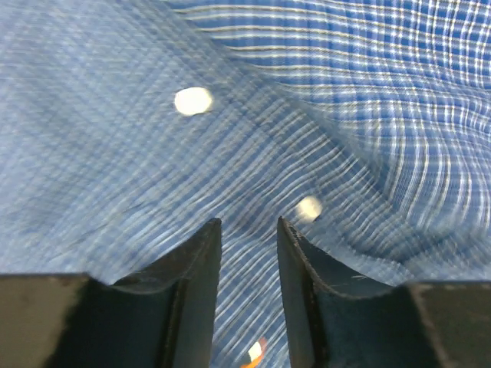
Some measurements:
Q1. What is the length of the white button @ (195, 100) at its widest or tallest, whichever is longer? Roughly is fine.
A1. 2 cm

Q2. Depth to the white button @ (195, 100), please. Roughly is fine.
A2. 14 cm

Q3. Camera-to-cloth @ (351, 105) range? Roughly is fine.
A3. 13 cm

